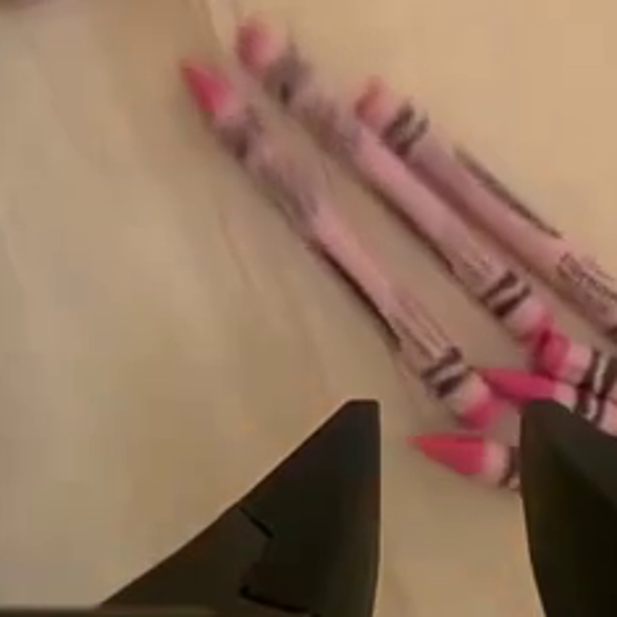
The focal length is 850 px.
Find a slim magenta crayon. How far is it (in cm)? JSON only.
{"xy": [431, 358], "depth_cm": 16.6}
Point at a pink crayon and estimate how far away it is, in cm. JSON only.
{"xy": [445, 164], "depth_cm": 16.8}
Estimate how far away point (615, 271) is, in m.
0.177
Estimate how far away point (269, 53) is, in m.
0.171
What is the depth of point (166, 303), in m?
0.164
